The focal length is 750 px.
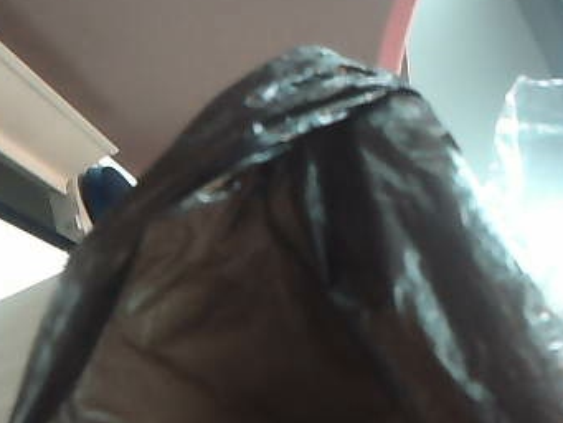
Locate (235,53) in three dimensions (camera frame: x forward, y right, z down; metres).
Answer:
(0.673, -0.041, -0.140)

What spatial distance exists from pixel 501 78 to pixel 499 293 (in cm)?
530.4

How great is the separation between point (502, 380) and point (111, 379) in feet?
0.18

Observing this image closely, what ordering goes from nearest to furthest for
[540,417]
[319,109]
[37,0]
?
[540,417] → [319,109] → [37,0]

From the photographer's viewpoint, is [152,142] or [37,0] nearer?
[37,0]

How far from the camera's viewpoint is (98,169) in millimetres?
744

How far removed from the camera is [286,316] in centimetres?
10.5

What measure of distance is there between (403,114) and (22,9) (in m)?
0.49

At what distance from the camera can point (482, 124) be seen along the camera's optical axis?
507.2 cm

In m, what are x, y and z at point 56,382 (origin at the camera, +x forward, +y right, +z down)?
(0.108, -0.033, 0.025)

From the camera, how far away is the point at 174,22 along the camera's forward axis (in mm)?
609

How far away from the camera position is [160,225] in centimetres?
10.7

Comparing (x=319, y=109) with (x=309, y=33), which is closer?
(x=319, y=109)

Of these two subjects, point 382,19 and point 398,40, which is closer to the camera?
point 398,40

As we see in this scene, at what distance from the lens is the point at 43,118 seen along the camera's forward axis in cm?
61.8

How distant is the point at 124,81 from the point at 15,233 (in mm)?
181

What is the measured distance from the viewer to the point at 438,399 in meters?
0.09

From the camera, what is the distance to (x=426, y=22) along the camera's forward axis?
17.422ft

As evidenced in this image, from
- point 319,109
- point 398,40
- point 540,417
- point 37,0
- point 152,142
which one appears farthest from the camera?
point 152,142

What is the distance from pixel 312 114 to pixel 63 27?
0.51 meters

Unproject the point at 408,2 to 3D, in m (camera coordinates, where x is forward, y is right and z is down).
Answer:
(0.314, 0.052, -0.085)

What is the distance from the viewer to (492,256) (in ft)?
0.34
